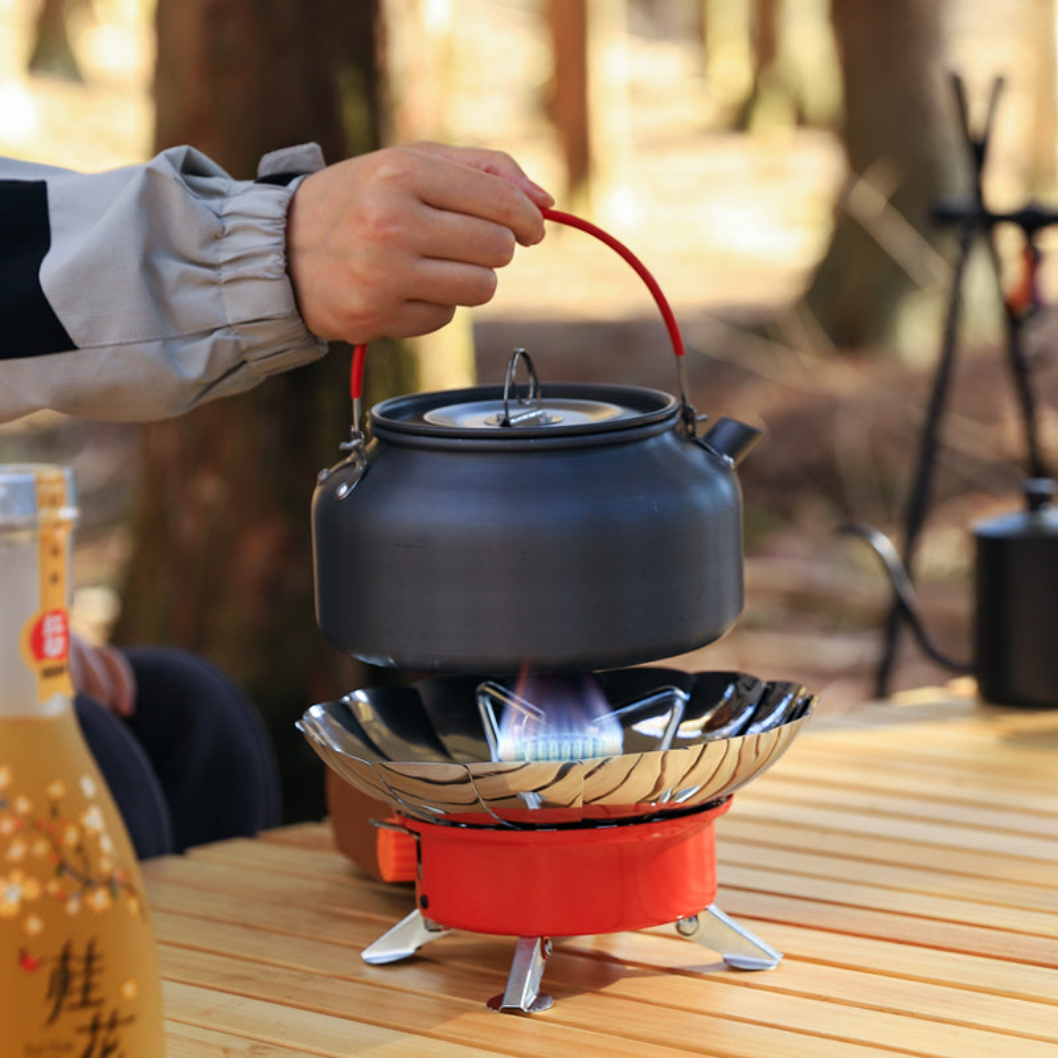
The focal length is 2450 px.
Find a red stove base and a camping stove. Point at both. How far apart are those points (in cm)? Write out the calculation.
Red stove base: at (569, 890), depth ≈ 88.2 cm
Camping stove: at (561, 803), depth ≈ 86.4 cm
Offset across the image ≈ 3.4 cm
Depth offset = 88.2 - 86.4 = 1.8 cm
Straight-line distance = sqrt(offset across the image^2 + depth offset^2) = sqrt(3.4^2 + 1.8^2) = 3.8 cm
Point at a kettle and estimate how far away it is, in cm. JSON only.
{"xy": [530, 524], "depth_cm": 83.9}
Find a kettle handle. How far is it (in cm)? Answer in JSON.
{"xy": [627, 259], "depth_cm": 88.6}
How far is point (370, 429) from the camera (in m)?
0.919
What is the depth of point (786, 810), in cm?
111.9
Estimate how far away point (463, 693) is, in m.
0.982
